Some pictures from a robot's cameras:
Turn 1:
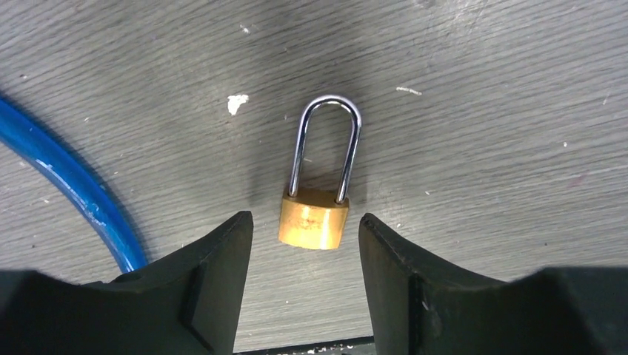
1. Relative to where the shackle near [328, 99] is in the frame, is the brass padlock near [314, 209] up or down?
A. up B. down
B
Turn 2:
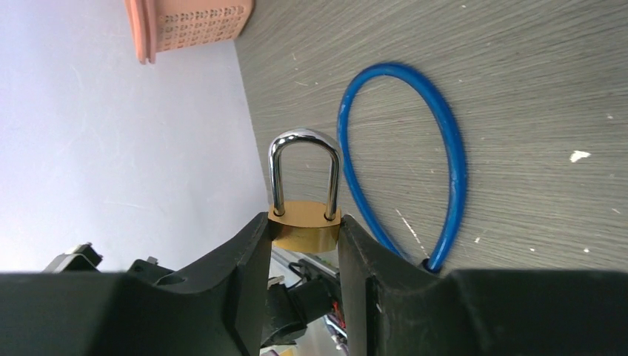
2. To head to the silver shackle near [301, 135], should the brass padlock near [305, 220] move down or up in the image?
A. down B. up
B
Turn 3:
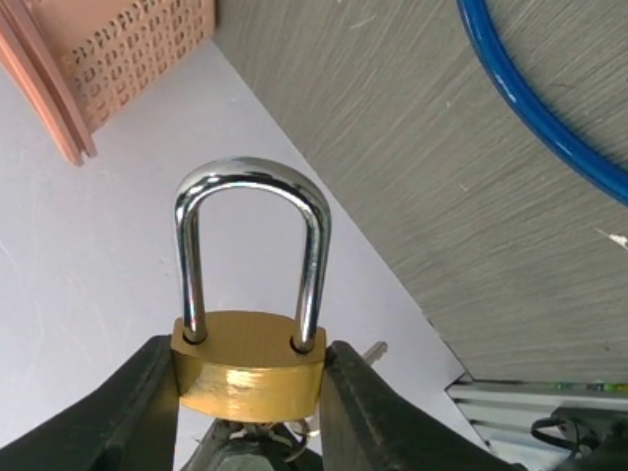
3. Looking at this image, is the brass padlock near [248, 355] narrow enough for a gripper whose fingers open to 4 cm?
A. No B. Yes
B
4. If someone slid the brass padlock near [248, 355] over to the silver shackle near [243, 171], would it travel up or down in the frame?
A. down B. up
B
